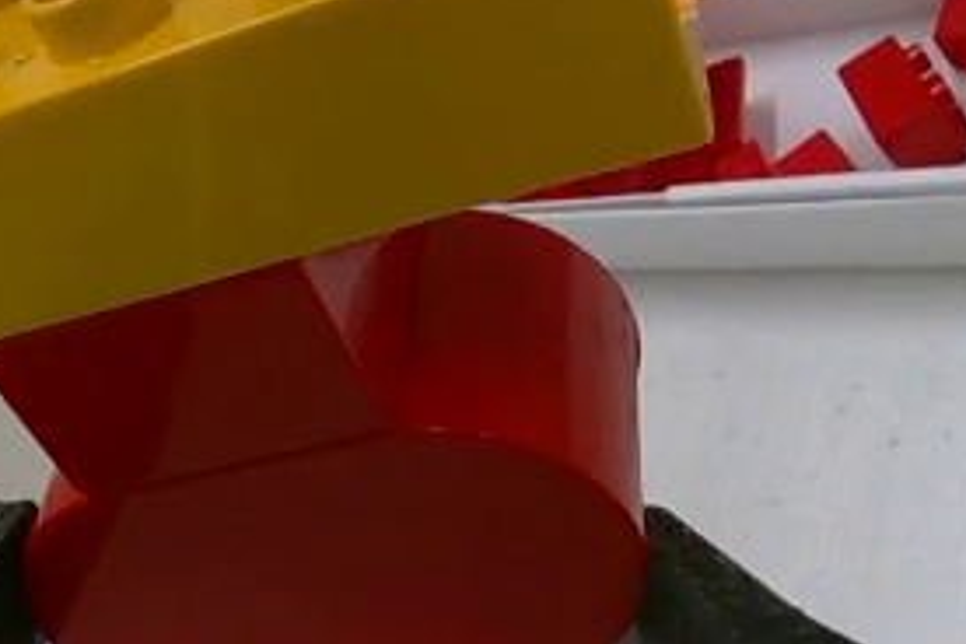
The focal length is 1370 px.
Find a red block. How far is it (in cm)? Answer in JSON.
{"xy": [449, 551], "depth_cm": 12.7}
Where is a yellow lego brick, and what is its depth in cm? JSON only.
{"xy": [404, 19], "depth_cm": 8.9}
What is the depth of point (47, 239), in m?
0.10
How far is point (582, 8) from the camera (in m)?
0.09
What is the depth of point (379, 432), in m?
0.12
